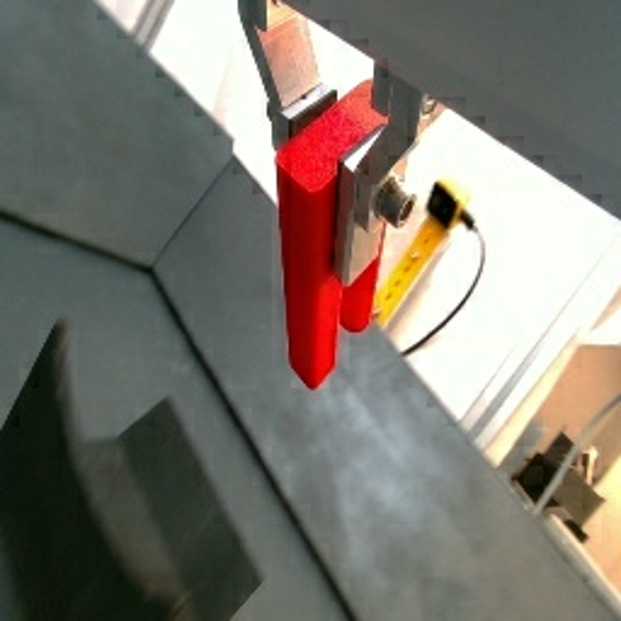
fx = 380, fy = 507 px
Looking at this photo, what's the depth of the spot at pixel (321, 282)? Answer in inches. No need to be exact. Somewhere near 5 inches.
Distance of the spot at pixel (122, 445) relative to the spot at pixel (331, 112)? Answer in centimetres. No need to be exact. My estimate is 22 centimetres.
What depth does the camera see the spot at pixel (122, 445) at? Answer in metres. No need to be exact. I'd estimate 0.26 metres.
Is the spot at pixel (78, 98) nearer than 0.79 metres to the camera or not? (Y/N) Y
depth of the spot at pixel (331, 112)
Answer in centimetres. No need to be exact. It's about 13 centimetres away.
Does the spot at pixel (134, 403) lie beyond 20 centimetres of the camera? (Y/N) Y
